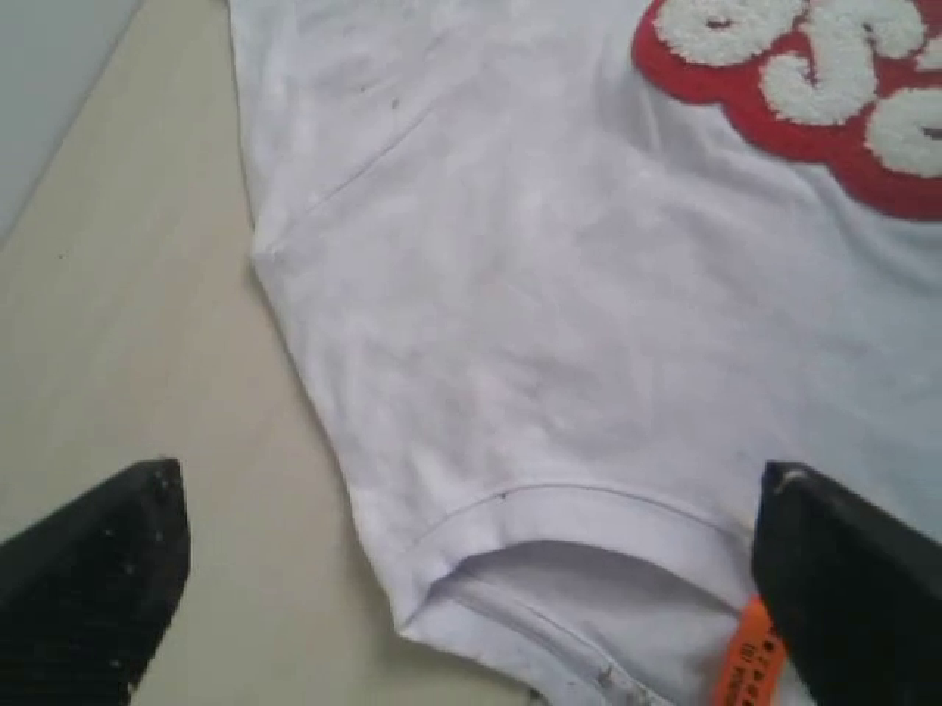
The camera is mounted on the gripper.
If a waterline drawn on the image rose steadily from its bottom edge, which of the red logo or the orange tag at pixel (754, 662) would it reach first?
The orange tag
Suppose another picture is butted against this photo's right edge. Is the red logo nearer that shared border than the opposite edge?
Yes
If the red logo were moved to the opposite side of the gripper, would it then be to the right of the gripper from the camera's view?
No
